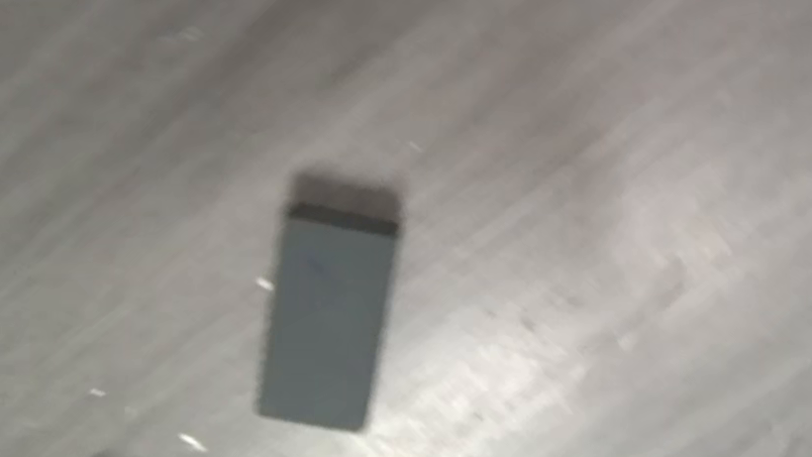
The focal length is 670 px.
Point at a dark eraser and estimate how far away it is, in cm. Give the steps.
Pixel: (330, 317)
Edges: (309, 424), (343, 215)
Size in the image = √((343 - 309)² + (424 - 215)²) = 212 px
True size ≈ 4.7 cm
Depth = focal length · true size / size in the image = 670 · 4.7 / 212 = 14.9 cm
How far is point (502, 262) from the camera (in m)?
0.151
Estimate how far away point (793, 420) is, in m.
0.160
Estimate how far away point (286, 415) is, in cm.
15.3
